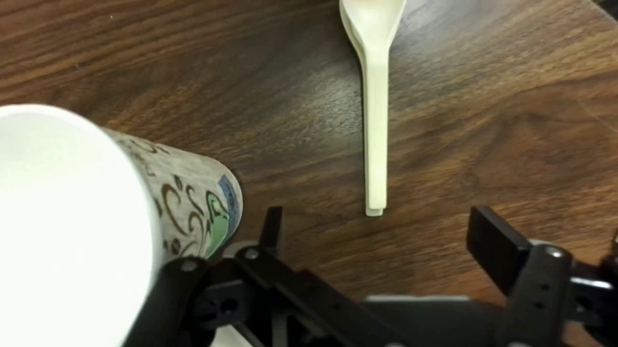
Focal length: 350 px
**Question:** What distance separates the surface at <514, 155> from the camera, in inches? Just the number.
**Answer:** 8.5

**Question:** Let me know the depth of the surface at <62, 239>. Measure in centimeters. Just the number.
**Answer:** 10.5

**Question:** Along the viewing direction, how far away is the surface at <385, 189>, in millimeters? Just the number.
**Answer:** 213

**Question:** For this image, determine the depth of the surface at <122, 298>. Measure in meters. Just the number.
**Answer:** 0.104

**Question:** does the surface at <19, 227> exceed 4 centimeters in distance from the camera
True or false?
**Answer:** True.

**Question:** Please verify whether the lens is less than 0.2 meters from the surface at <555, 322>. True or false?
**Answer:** True.

